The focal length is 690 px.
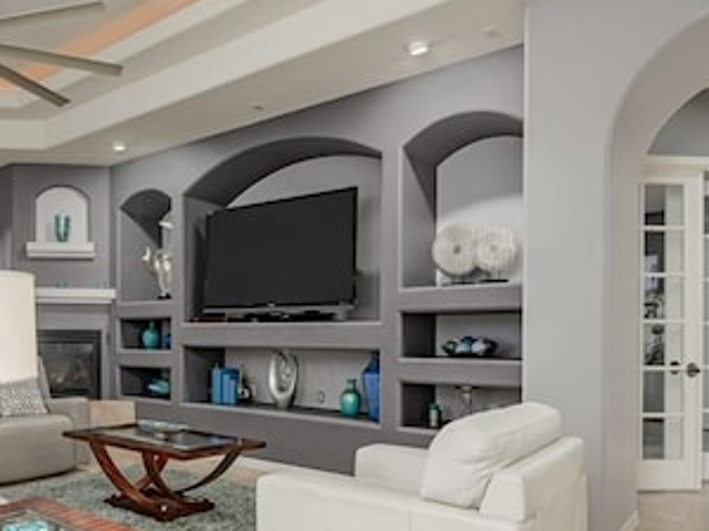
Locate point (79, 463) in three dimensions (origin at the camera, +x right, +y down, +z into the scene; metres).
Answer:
(-2.06, 1.48, 4.76)

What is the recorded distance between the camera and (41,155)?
20.4ft

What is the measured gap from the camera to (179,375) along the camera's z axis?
19.4 feet

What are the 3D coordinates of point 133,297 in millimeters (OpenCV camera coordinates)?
(-2231, 319, 6658)

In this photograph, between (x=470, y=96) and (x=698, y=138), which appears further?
(x=698, y=138)

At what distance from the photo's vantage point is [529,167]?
3748mm

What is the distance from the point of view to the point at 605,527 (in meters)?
3.40

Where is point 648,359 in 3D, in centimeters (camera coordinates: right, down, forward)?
(201, 70, 528)

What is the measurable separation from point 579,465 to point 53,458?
3.53 meters

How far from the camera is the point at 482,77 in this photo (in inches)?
178

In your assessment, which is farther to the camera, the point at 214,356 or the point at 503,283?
the point at 214,356

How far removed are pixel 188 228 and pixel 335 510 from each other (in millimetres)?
4304

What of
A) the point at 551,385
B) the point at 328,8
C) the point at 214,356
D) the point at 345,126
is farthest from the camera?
the point at 214,356

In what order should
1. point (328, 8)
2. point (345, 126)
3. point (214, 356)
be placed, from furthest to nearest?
point (214, 356) > point (345, 126) > point (328, 8)

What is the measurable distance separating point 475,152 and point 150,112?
94.7 inches

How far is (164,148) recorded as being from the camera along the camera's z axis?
622 centimetres

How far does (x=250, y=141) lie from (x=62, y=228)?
2.34m

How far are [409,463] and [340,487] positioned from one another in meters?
0.67

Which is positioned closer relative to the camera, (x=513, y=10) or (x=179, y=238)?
(x=513, y=10)

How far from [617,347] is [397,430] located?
62.8 inches

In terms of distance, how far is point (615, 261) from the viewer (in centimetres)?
366

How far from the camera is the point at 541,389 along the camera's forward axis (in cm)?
358

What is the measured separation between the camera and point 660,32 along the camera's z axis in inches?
137
